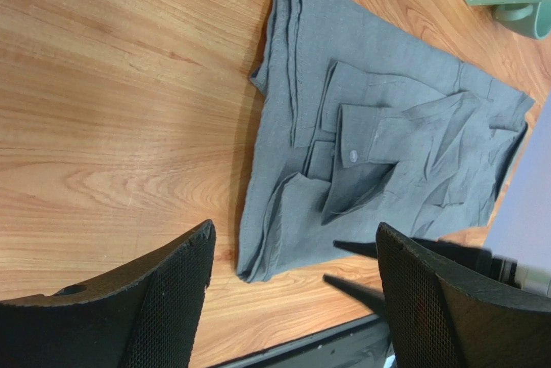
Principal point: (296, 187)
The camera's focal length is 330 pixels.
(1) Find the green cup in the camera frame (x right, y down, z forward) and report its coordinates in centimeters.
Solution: (28.1, -20.2, 39.3)
